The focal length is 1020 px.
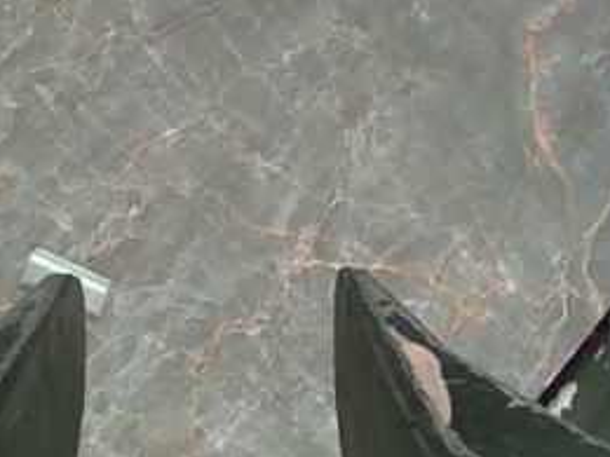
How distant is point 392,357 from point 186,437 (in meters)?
0.205

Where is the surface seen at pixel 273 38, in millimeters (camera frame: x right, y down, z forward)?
(-13, -73, 388)

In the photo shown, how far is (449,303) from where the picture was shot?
15.29 inches

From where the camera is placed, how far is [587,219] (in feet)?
1.501

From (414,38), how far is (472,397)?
35.3cm

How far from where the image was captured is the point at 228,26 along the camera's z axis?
37.6 cm

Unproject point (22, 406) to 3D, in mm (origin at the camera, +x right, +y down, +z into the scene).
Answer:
(-27, 17, 96)

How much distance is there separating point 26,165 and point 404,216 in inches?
5.93

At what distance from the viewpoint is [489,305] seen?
40.0 cm

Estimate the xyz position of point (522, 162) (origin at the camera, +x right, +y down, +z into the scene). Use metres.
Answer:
(0.092, -0.029, 0.446)

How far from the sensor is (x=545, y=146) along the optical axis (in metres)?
0.460

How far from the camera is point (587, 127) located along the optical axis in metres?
0.485

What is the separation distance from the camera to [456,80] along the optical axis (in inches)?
17.42

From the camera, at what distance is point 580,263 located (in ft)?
1.452

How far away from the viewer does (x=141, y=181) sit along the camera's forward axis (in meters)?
0.327

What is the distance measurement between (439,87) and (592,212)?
91 mm

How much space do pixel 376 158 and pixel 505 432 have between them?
30.8cm

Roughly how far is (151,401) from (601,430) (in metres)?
0.194
